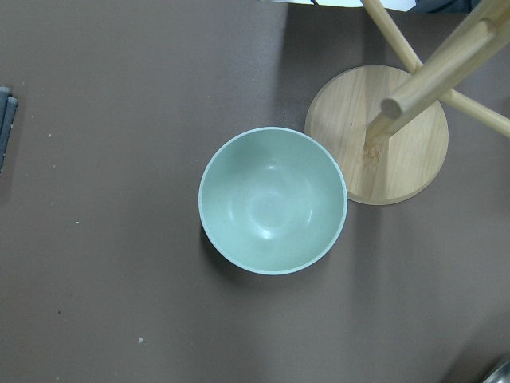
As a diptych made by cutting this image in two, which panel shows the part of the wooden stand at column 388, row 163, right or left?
Right.
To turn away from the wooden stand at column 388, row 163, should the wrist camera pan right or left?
Left.
